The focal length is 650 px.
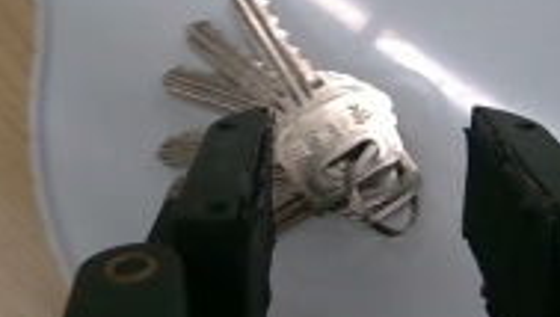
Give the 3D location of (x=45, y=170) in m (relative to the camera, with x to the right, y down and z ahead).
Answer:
(-0.055, 0.003, 0.155)

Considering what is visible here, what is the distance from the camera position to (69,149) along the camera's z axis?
155mm

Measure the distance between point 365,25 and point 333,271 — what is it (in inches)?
2.27

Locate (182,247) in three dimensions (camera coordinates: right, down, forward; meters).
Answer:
(-0.011, 0.010, 0.075)

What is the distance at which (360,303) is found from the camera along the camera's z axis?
147 mm

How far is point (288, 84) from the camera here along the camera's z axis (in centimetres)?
14.9

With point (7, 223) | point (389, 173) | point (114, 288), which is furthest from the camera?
point (7, 223)

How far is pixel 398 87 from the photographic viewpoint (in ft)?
0.489

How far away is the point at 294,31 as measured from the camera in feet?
0.497

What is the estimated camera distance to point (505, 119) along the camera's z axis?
9.6cm

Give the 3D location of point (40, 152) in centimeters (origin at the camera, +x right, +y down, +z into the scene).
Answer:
(-5.6, -0.2, 15.4)

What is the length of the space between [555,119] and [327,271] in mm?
63

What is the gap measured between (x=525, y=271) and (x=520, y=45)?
84 mm

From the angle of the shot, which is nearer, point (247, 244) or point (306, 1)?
point (247, 244)

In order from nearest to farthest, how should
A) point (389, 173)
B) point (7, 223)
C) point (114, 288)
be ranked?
1. point (114, 288)
2. point (389, 173)
3. point (7, 223)

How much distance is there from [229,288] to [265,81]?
82 millimetres

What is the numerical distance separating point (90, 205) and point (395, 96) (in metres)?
0.076

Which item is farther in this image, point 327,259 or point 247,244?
point 327,259

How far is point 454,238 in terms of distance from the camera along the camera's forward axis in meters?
0.146

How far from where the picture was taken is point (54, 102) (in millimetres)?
155

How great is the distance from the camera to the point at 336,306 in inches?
5.81

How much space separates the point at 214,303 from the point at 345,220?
0.245 feet

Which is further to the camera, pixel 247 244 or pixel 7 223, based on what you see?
pixel 7 223
